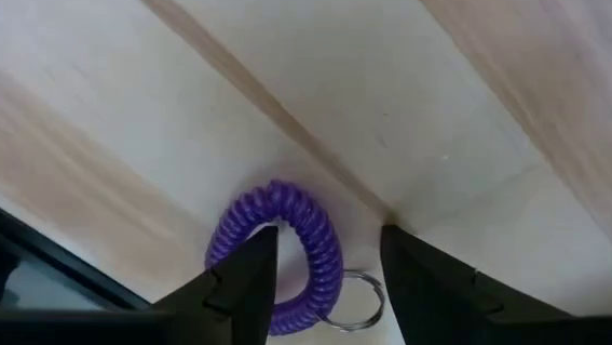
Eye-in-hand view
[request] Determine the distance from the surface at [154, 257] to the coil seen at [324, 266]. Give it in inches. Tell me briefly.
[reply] The Euclidean distance from the surface at [154, 257] to the coil seen at [324, 266] measures 2.1 in.
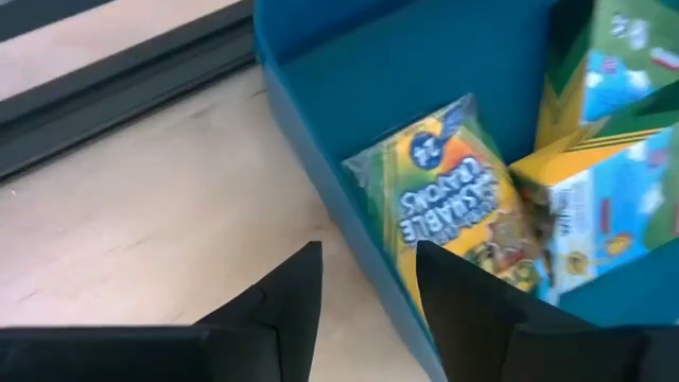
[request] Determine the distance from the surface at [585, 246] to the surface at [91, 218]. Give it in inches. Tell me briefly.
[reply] The Euclidean distance from the surface at [585, 246] to the surface at [91, 218] measures 8.6 in.
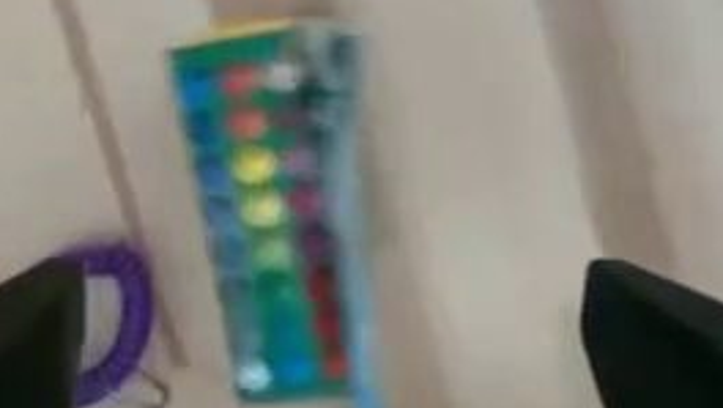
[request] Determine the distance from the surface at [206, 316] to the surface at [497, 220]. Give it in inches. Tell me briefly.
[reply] The Euclidean distance from the surface at [206, 316] to the surface at [497, 220] measures 3.6 in.
